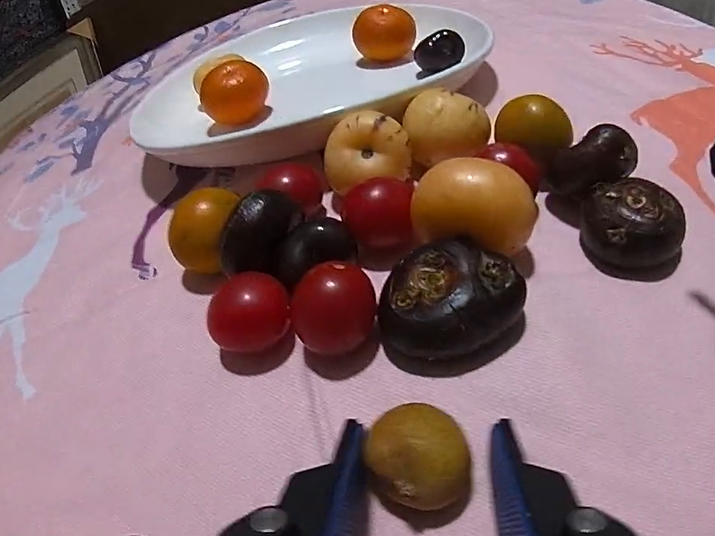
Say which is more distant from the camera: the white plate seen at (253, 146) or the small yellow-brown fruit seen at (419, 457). the white plate
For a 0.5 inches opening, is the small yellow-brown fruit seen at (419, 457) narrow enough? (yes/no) no
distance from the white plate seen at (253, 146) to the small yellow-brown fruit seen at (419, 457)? roughly 6.6 inches
